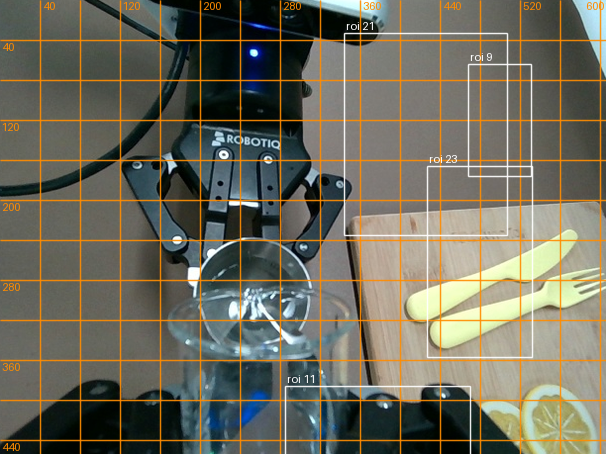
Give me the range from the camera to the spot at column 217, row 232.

0.174 metres

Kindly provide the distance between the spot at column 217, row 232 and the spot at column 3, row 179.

0.258 metres

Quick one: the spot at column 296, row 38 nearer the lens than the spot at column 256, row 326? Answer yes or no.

No

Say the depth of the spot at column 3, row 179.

0.318 metres

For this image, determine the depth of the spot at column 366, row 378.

0.291 metres

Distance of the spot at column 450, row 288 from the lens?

0.299 metres

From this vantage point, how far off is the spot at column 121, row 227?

0.314 metres

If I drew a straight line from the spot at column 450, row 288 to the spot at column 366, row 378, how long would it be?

0.096 metres

